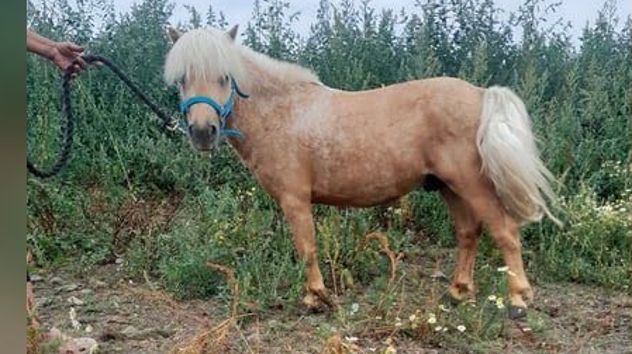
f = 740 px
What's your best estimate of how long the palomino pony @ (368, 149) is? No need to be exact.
4 ft

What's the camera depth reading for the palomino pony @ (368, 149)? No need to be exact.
8 ft

